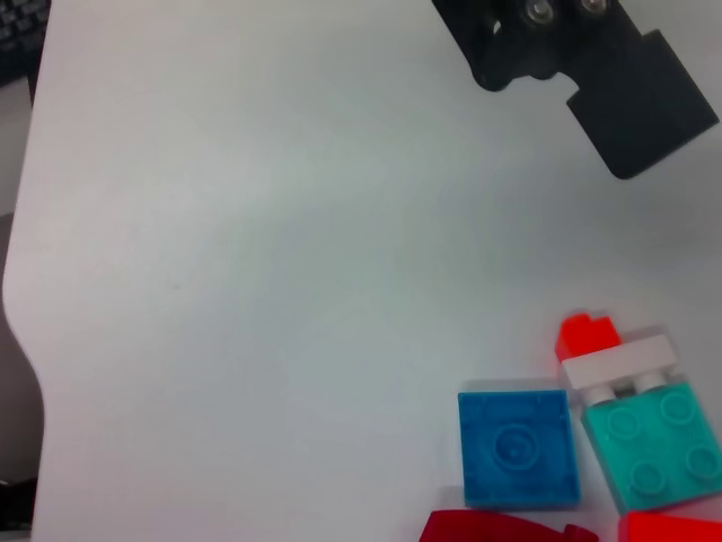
- Can I get the width of the blue block @ (x=519, y=446) (cm)?
= 3.1
- Camera-to-teal block @ (x=654, y=446) range (cm)?
= 19.4
